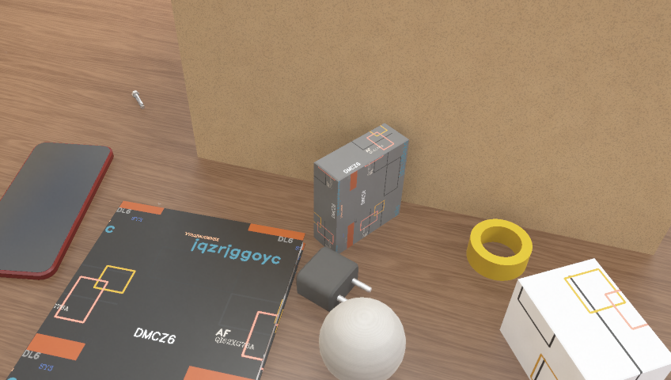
Q: From where the camera stands, is the box at [358, 187] or the ball at [362, 340] closer?
A) the box
B) the ball
A: B)
Q: Estimate how far the phone at [47, 207] lies from the ball at [362, 340] in the physical scene.
A) 130 millimeters
B) 197 millimeters
C) 299 millimeters
D) 86 millimeters
A: C)
Q: I'd like to know the distance between the box at [358, 187] and point [287, 293].
A) 96 millimeters
B) 168 millimeters
A: A)
Q: Can you see whether point [485, 41] or point [95, 176] is farther from the camera?
A) point [95, 176]
B) point [485, 41]
A: A)
Q: Length of the straight line joining point [32, 211] and point [485, 41]?
A) 144 millimeters
B) 234 millimeters
C) 617 millimeters
D) 380 millimeters
A: D)
